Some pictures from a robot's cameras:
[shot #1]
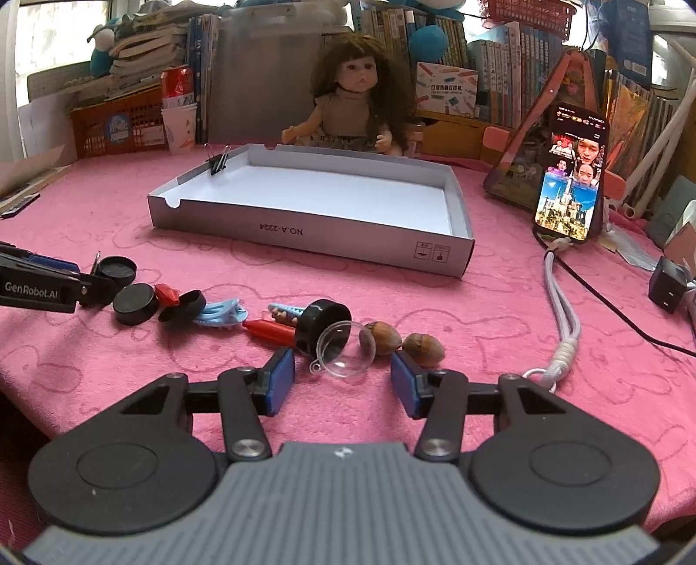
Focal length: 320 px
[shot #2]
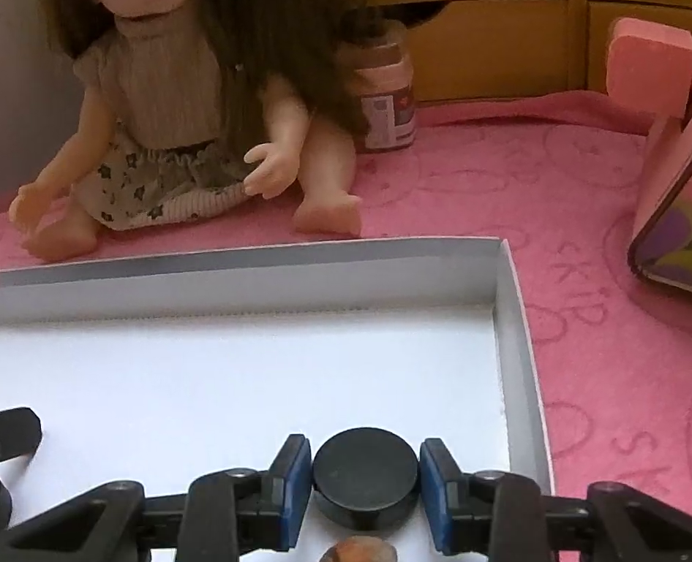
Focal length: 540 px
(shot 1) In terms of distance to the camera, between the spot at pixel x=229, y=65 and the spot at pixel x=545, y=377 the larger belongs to the spot at pixel x=229, y=65.
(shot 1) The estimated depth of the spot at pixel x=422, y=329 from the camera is 20.2 cm.
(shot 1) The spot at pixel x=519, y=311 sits 22.1 cm from the camera.
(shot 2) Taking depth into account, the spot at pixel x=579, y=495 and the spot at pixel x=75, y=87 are 39.5 cm apart.
